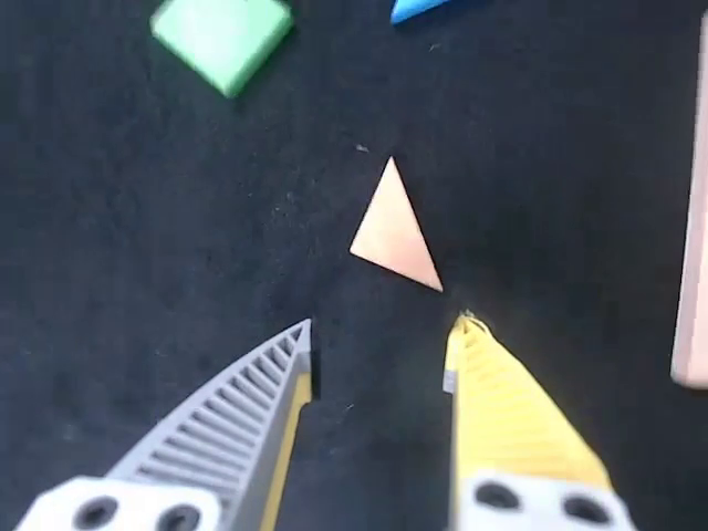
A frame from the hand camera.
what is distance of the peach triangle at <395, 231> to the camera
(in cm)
16.5 cm or so.
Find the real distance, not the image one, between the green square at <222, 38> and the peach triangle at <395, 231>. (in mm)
Roughly 84 mm.
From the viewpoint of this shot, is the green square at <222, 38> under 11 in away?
yes
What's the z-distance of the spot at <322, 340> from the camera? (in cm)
About 17.6 cm.
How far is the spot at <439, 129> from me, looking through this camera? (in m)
Roughly 0.170 m.
